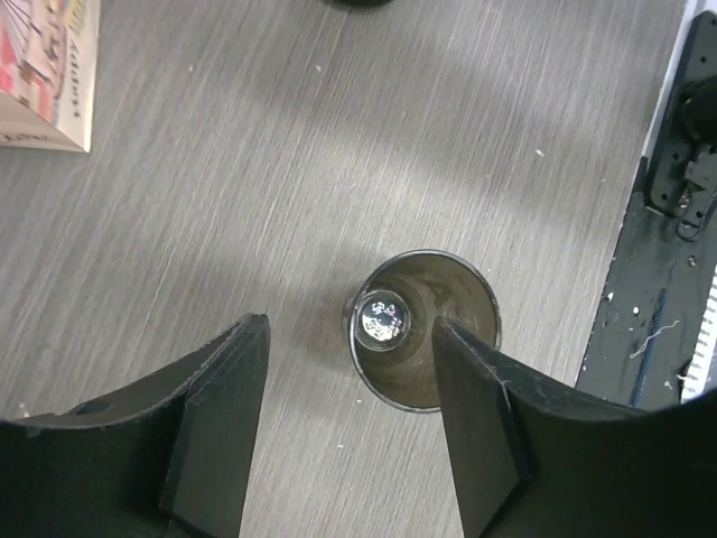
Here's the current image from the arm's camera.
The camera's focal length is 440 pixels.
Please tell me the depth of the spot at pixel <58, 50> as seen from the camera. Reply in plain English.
The distance between the lens and the spot at pixel <58, 50> is 24.4 cm.

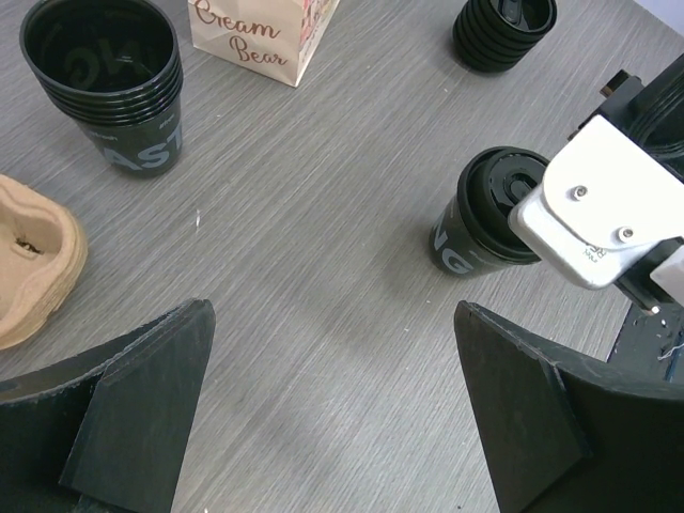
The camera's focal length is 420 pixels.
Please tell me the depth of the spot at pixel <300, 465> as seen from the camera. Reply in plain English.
The distance between the lens and the spot at pixel <300, 465> is 31.4 cm.

